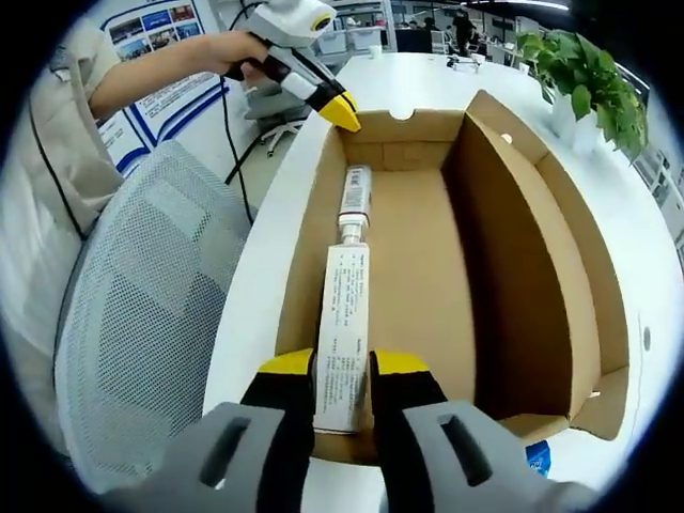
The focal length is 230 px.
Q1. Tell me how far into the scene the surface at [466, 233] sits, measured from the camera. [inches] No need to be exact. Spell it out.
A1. eight inches

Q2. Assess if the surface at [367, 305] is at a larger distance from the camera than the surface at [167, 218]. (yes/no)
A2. no

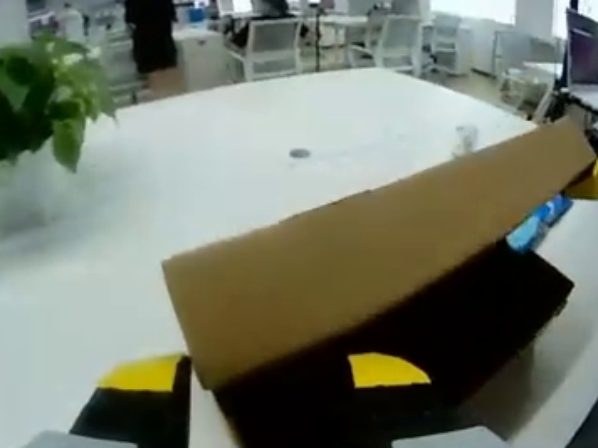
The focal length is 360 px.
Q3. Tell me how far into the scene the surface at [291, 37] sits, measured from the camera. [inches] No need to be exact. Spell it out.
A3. one hundred inches

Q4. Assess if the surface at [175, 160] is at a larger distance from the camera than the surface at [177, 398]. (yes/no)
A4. yes

